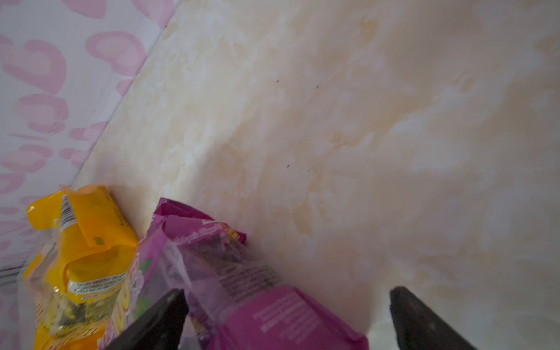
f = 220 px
From the camera's viewpoint, is the point at 216,158 closer in than the point at 332,224?
A) No B) Yes
-> A
So is the point at 240,225 further from the camera than 400 millimetres, would you say?
A) Yes B) No
-> B
From where this photo was taken, how far away is the point at 428,96?
A) 62 millimetres B) 107 millimetres
-> B
What distance separates the point at 479,85 from the camera?
A) 97 millimetres B) 212 millimetres
-> A
From the camera's point of view, is the point at 535,224 more than 200 millimetres away?
A) Yes B) No
-> B
Range to the point at 461,182?
A) 98 millimetres B) 56 millimetres
-> A
